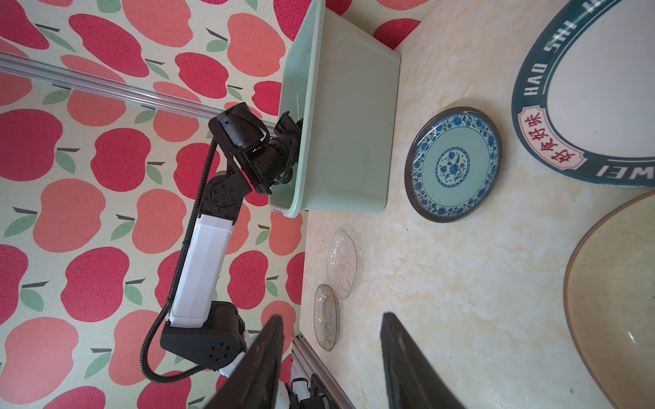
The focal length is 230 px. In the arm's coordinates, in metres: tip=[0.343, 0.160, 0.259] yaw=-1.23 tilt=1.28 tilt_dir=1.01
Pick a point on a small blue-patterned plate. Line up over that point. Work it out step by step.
Small blue-patterned plate: pixel (455, 151)
Spot straight below the gripper: (569, 308)
Offset right in the image ≈ -0.075 m
Offset up in the image ≈ 0.186 m
Image right, in the arm's axes = (cos(yaw), sin(yaw)) = (cos(-1.23), sin(-1.23)) = (0.334, -0.942)
Image up, in the arm's axes = (-sin(yaw), cos(yaw)) = (0.942, 0.334)
Move = offset right × image right + offset up × image up = -0.075 × (0.334, -0.942) + 0.186 × (0.942, 0.334) = (0.150, 0.133) m
Goal = tip + move = (0.343, 0.160) + (0.150, 0.133) = (0.493, 0.293) m
Length of the move = √(0.150² + 0.133²) = 0.200 m
Lined up to begin with (within 0.02 m)? 0.200 ≥ 0.02, so no
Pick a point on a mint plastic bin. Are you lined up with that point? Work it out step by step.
Mint plastic bin: pixel (342, 70)
Spot straight below the gripper: (569, 308)
Offset right in the image ≈ -0.153 m
Offset up in the image ≈ 0.344 m
Image right, in the arm's axes = (cos(yaw), sin(yaw)) = (cos(-1.23), sin(-1.23)) = (0.334, -0.942)
Image up, in the arm's axes = (-sin(yaw), cos(yaw)) = (0.942, 0.334)
Move = offset right × image right + offset up × image up = -0.153 × (0.334, -0.942) + 0.344 × (0.942, 0.334) = (0.273, 0.259) m
Goal = tip + move = (0.343, 0.160) + (0.273, 0.259) = (0.616, 0.419) m
Length of the move = √(0.273² + 0.259²) = 0.376 m
Lined up (within 0.02 m)? 0.376 ≥ 0.02, so no
